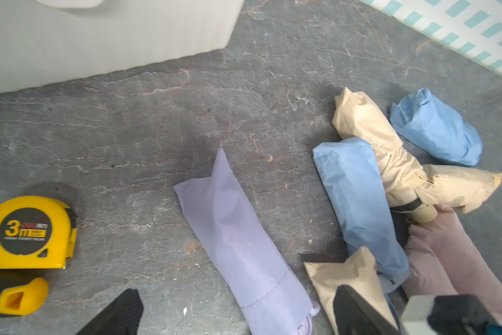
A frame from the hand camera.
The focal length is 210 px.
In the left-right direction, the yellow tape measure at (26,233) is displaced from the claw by 162 mm left.
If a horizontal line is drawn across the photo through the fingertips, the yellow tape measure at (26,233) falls above it.
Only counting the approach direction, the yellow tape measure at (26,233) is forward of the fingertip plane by 68 mm.
